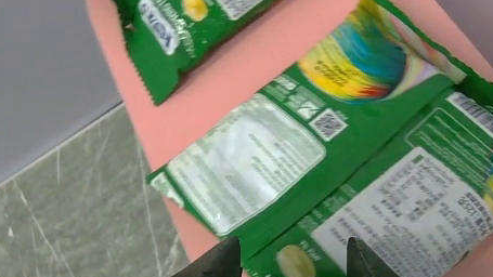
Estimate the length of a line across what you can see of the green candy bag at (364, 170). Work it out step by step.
Physical span ~ 13.3 cm
Edges: (248, 274), (475, 73)
Span in the image = sqrt((475 - 248)**2 + (274 - 73)**2) = 303 px
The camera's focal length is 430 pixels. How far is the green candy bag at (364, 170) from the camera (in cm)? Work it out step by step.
Distance = focal length * physical span / span in the image = 430 * 13.3 / 303 = 18.9 cm
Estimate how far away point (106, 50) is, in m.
0.26
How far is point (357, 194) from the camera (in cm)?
17.3
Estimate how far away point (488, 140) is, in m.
0.17
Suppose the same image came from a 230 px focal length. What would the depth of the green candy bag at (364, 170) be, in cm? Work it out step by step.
Distance = focal length * physical span / span in the image = 230 * 13.3 / 303 = 10.1 cm
